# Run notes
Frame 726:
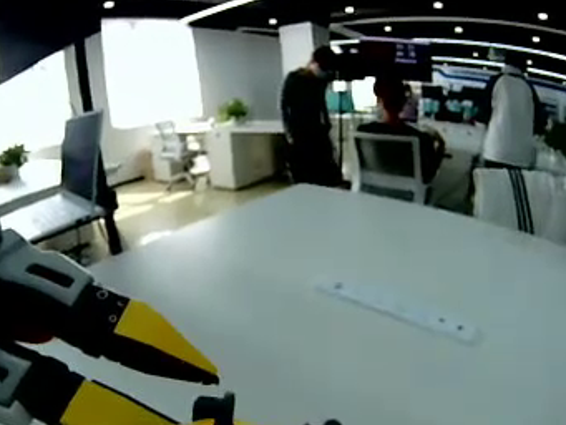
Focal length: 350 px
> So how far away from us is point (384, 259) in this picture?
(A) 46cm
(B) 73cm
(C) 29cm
(B)
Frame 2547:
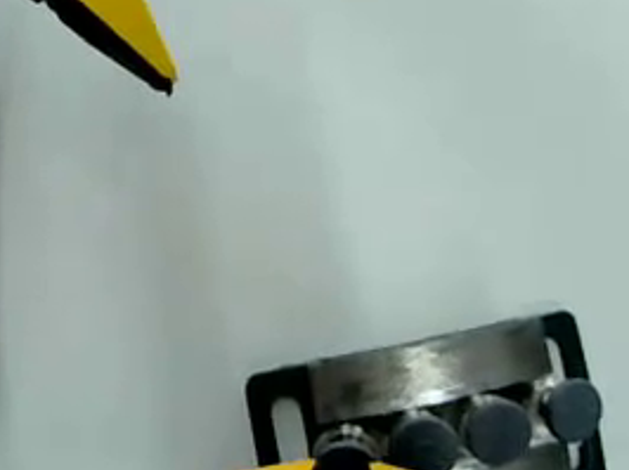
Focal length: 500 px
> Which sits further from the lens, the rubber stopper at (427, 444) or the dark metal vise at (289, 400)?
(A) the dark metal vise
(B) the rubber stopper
(A)
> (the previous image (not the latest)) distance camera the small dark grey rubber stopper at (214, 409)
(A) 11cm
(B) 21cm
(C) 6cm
(A)
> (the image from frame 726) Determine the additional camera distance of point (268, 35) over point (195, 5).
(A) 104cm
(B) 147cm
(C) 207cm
(B)
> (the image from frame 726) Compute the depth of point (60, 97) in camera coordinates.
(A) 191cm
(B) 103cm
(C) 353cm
(C)
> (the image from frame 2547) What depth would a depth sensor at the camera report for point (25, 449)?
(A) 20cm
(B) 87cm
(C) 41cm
(A)
